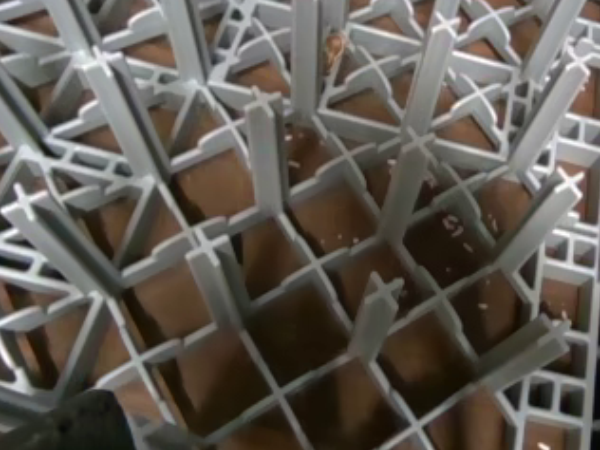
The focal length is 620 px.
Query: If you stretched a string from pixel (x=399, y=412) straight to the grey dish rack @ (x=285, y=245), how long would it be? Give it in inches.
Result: 3.4 in
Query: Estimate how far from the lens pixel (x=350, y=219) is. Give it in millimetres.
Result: 285 mm
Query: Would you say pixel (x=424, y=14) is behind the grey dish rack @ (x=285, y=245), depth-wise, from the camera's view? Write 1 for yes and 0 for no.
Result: 1
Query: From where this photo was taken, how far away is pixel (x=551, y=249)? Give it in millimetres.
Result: 277 mm
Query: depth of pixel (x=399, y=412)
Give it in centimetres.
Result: 24.4 cm
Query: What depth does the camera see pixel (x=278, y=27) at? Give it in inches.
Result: 12.9 in
